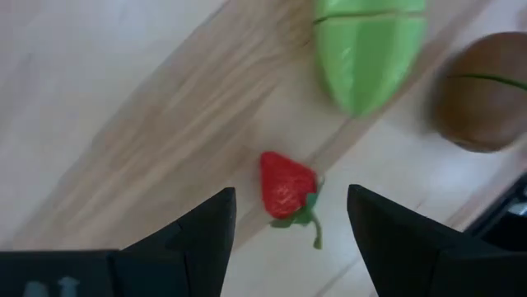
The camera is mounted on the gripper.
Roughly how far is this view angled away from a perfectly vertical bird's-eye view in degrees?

20°

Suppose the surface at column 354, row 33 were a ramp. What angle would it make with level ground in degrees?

35°

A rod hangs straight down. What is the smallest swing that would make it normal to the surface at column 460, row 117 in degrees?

84°

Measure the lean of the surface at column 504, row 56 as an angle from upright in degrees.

37°

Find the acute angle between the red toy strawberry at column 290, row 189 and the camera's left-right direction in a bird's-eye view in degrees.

67°

